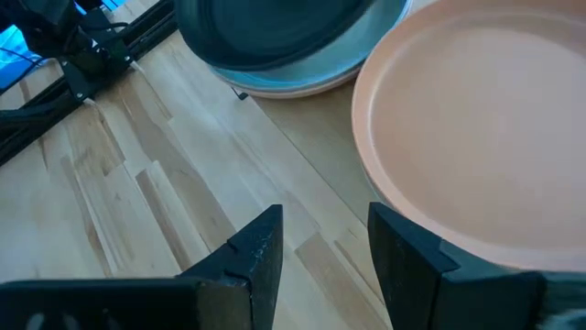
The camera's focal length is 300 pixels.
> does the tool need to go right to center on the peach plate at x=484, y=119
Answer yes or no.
Yes.
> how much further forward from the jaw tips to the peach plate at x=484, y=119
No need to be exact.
Estimated 10 centimetres.
